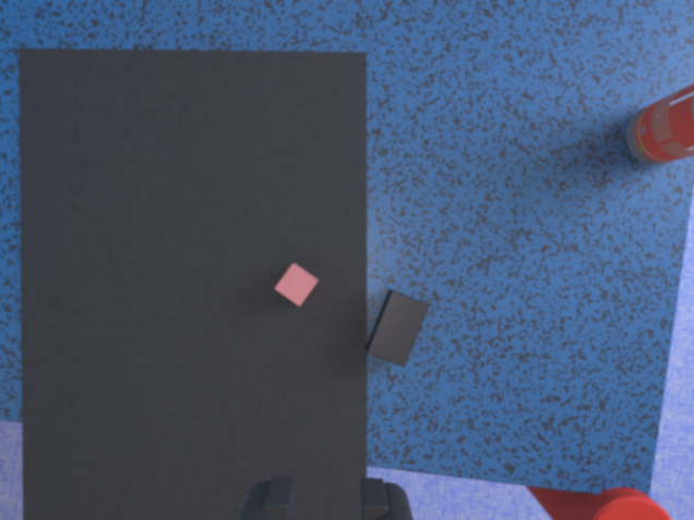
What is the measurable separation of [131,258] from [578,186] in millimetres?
437

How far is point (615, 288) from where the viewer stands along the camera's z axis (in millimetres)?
485

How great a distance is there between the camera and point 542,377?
19.11 inches

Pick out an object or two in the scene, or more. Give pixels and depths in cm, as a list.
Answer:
- box (397, 327): 45.3 cm
- block (296, 284): 45.3 cm

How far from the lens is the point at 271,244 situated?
0.479 metres

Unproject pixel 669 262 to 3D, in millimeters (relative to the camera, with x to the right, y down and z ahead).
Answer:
(319, 3, 486)

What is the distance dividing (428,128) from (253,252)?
20.8cm

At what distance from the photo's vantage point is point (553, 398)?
486 mm

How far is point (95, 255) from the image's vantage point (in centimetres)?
47.7

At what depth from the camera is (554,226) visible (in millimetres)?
484

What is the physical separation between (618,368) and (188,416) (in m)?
0.422

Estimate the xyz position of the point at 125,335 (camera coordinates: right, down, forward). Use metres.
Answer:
(-0.210, 0.072, 0.479)

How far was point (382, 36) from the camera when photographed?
0.480 metres

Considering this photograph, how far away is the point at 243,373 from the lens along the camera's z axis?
0.480m

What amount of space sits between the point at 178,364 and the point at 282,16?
347 millimetres
